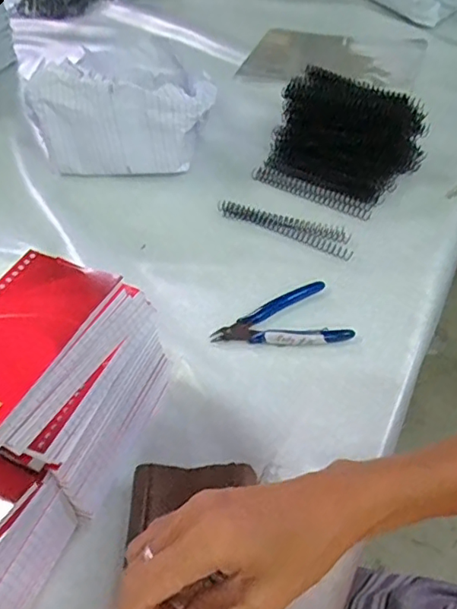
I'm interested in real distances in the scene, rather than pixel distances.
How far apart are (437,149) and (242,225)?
0.26 meters

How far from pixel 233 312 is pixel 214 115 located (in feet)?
1.20

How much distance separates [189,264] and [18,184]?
0.29 meters

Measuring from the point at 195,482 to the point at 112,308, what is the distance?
145mm

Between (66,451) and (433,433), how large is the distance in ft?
3.98

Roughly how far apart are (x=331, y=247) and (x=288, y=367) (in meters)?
0.16

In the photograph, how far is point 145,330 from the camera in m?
0.42

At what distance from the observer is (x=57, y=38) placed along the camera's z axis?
3.446 ft

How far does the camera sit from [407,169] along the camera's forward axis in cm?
64.8

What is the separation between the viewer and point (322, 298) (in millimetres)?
534

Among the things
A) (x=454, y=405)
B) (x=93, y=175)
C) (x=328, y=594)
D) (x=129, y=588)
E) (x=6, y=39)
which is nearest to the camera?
(x=129, y=588)

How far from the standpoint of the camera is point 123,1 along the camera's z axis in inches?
42.97

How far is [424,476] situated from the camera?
0.992 feet

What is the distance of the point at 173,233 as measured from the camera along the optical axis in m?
0.64

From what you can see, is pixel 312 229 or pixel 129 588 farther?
pixel 312 229

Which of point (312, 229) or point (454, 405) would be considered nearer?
point (312, 229)

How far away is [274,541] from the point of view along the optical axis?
0.26 metres

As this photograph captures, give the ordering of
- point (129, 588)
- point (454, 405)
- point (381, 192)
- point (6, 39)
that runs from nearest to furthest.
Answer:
point (129, 588) → point (381, 192) → point (6, 39) → point (454, 405)

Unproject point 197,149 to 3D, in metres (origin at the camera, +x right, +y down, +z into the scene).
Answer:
(-0.040, -0.202, 0.725)

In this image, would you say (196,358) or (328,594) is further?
(196,358)

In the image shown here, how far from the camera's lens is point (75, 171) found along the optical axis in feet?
2.33

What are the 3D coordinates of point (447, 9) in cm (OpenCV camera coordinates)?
(36.6, -49.3, 91.5)

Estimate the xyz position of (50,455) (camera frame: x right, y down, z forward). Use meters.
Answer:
(-0.109, 0.093, 0.344)
